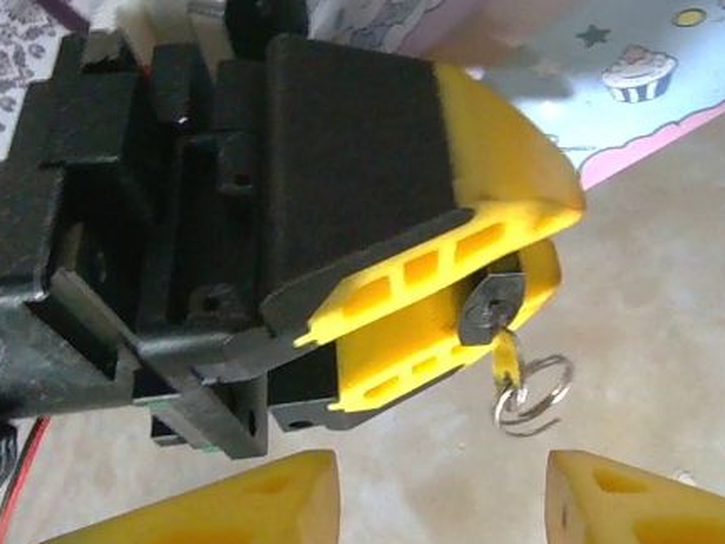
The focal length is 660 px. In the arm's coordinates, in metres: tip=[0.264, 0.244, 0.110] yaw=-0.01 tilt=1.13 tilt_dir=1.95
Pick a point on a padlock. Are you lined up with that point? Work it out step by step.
Padlock: pixel (489, 308)
Where the gripper would land if lowered straight down: (693, 540)
Offset right in the image ≈ -0.011 m
Offset up in the image ≈ 0.042 m
Image right, in the arm's axes = (cos(yaw), sin(yaw)) = (cos(-0.01), sin(-0.01)) = (1.000, -0.010)
Image up, in the arm's axes = (-sin(yaw), cos(yaw)) = (0.010, 1.000)
Move = offset right × image right + offset up × image up = -0.011 × (1.000, -0.010) + 0.042 × (0.010, 1.000) = (-0.011, 0.042) m
Target = tip + move = (0.264, 0.244) + (-0.011, 0.042) = (0.253, 0.286) m
Length of the move = √((-0.011)² + 0.042²) = 0.043 m
Lined up (within 0.02 m)? 0.043 ≥ 0.02, so no
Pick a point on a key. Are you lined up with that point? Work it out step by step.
Key: pixel (508, 355)
Where the gripper would land if lowered straight down: (693, 540)
Offset right in the image ≈ -0.019 m
Offset up in the image ≈ 0.039 m
Image right, in the arm's axes = (cos(yaw), sin(yaw)) = (cos(-0.01), sin(-0.01)) = (1.000, -0.010)
Image up, in the arm's axes = (-sin(yaw), cos(yaw)) = (0.010, 1.000)
Move = offset right × image right + offset up × image up = -0.019 × (1.000, -0.010) + 0.039 × (0.010, 1.000) = (-0.019, 0.039) m
Target = tip + move = (0.264, 0.244) + (-0.019, 0.039) = (0.245, 0.283) m
Length of the move = √((-0.019)² + 0.039²) = 0.043 m
Lined up (within 0.02 m)? 0.043 ≥ 0.02, so no
